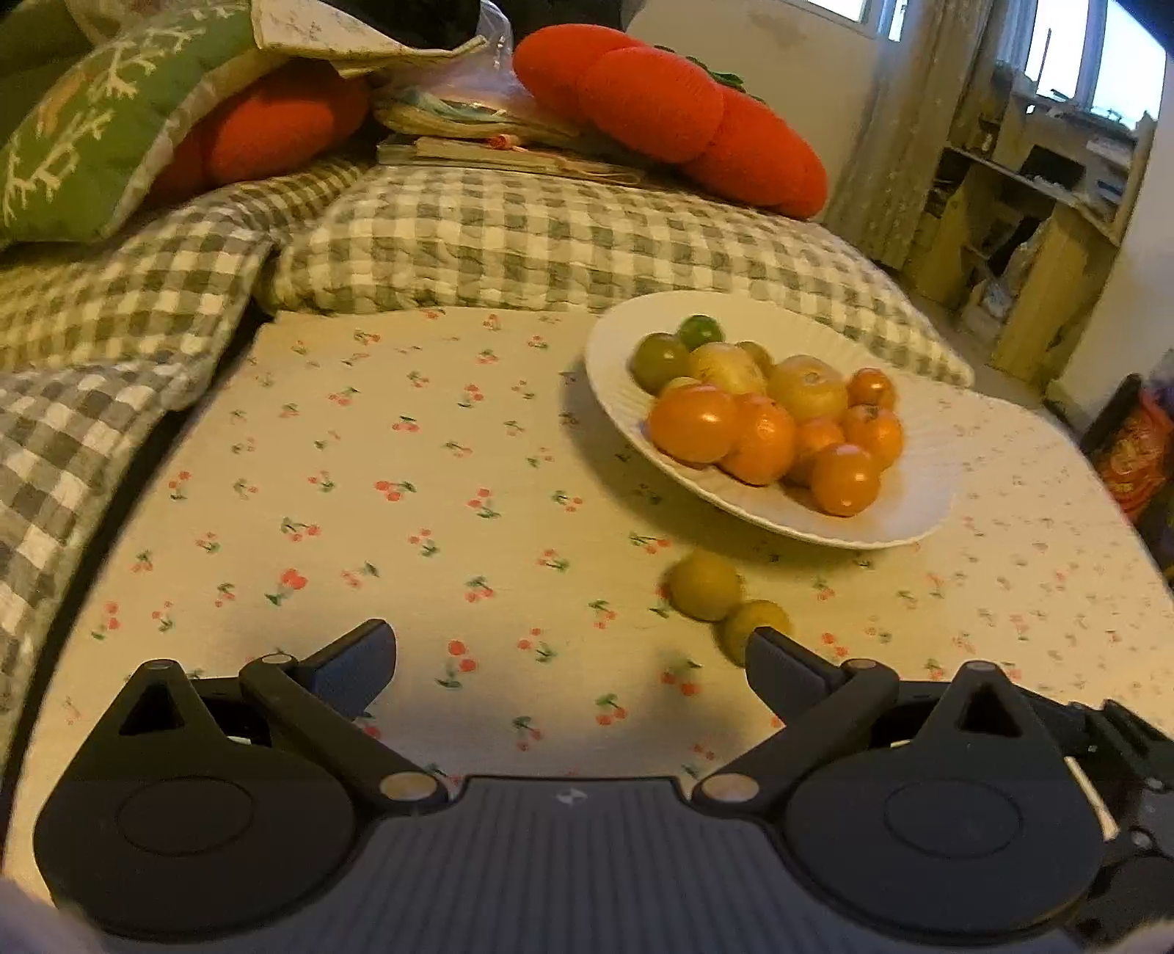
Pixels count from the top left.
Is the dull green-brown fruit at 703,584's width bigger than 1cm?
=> yes
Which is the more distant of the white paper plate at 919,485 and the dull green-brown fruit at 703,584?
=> white paper plate
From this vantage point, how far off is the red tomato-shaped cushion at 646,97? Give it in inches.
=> 14.4
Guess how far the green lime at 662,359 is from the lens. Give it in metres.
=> 0.253
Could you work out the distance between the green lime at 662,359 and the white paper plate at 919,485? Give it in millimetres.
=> 147
